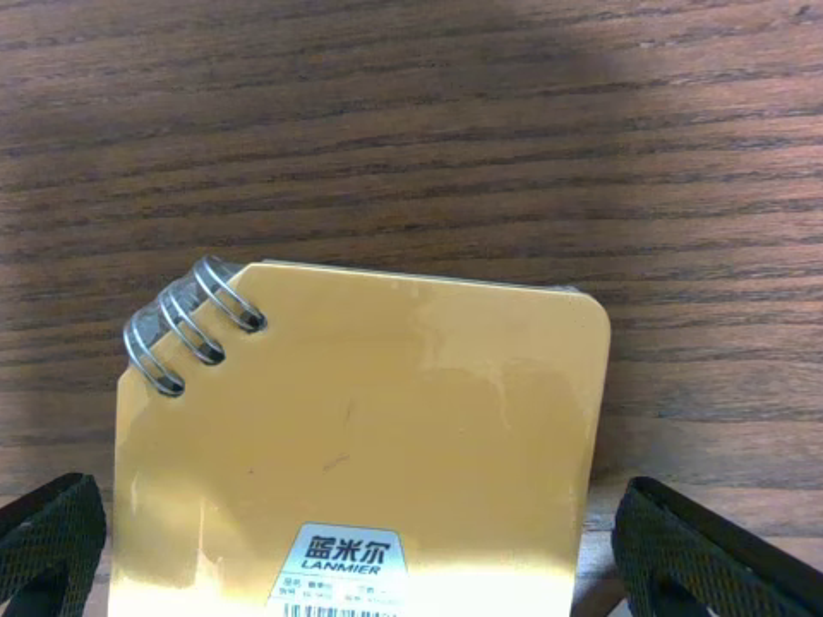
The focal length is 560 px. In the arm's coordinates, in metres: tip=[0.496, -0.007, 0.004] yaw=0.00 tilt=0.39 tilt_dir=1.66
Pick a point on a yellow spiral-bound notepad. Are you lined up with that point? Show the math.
Yellow spiral-bound notepad: pixel (359, 405)
Going straight down, the gripper lands at: (348, 506)
Offset right in the picture: about 0.002 m
Offset up in the picture: about 0.019 m
Picture right, in the arm's axes = (cos(yaw), sin(yaw)) = (cos(0.00), sin(0.00)) = (1.000, 0.000)
Picture up, in the arm's axes = (-sin(yaw), cos(yaw)) = (0.000, 1.000)
Move = offset right * picture right + offset up * picture up = 0.002 * (1.000, 0.000) + 0.019 * (0.000, 1.000) = (0.002, 0.019) m
New position = tip + move = (0.496, -0.007) + (0.002, 0.019) = (0.498, 0.012) m
Distance to move = sqrt(0.002^2 + 0.019^2) = 0.019 m
Lined up (within 0.02 m)? 0.019 < 0.02, so yes
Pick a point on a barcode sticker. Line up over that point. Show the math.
Barcode sticker: pixel (343, 571)
Going straight down, the gripper lands at: (348, 506)
Offset right in the picture: about -0.001 m
Offset up in the picture: about -0.010 m
Picture right, in the arm's axes = (cos(yaw), sin(yaw)) = (cos(0.00), sin(0.00)) = (1.000, 0.000)
Picture up, in the arm's axes = (-sin(yaw), cos(yaw)) = (0.000, 1.000)
Move = offset right * picture right + offset up * picture up = -0.001 * (1.000, 0.000) + (-0.010) * (0.000, 1.000) = (-0.001, -0.010) m
New position = tip + move = (0.496, -0.007) + (-0.001, -0.010) = (0.495, -0.017) m
Distance to move = sqrt((-0.001)^2 + (-0.010)^2) = 0.010 m
Lined up before the move (within 0.02 m)? 0.010 < 0.02, so yes
